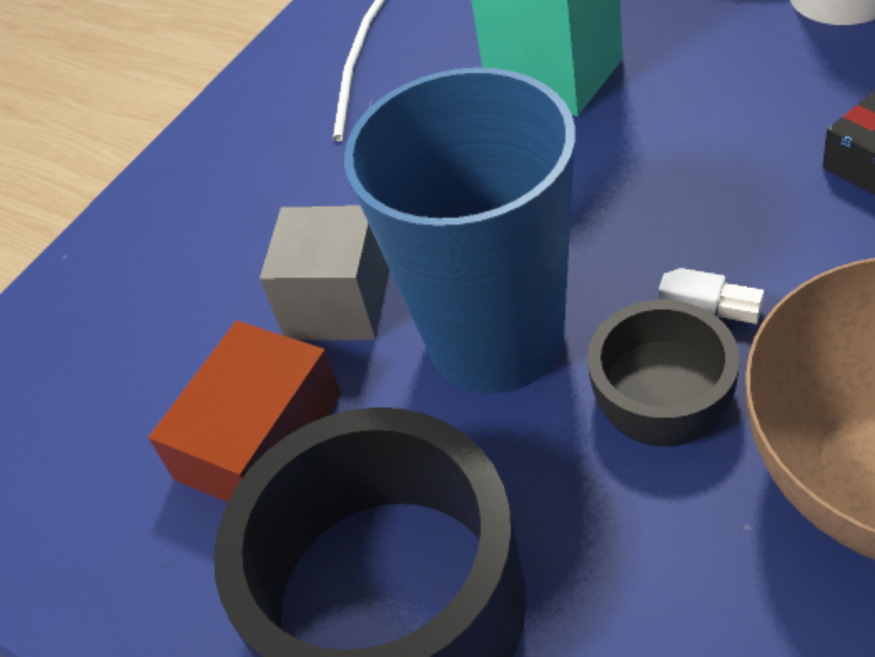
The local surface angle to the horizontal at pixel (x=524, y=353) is 84°.
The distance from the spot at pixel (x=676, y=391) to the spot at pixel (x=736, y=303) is 0.045 m.
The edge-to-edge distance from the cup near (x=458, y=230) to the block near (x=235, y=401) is 0.035 m.
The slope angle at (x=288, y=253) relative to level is 0°.
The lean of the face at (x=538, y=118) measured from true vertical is 6°.
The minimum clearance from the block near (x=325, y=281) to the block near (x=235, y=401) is 0.015 m.
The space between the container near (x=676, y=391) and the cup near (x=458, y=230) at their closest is 0.014 m.
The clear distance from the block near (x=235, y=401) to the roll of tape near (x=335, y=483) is 0.015 m.
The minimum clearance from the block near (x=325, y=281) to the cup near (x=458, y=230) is 0.018 m.
